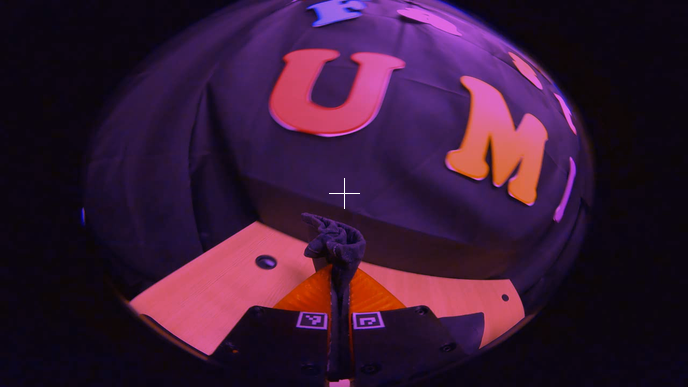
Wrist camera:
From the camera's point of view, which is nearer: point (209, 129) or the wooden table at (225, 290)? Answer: The wooden table at (225, 290)
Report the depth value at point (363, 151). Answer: Approximately 12.2 inches
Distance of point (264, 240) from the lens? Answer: Approximately 18.0 inches
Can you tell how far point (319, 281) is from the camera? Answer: Approximately 4.2 inches
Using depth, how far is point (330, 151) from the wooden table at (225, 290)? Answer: Approximately 15.6 inches
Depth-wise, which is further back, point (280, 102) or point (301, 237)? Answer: Point (301, 237)
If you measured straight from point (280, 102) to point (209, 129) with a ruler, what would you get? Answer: Approximately 9.8 inches
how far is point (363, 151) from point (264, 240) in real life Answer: Approximately 15.4 inches
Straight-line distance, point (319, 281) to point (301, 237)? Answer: Approximately 15.3 inches
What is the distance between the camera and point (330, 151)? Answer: Approximately 12.7 inches
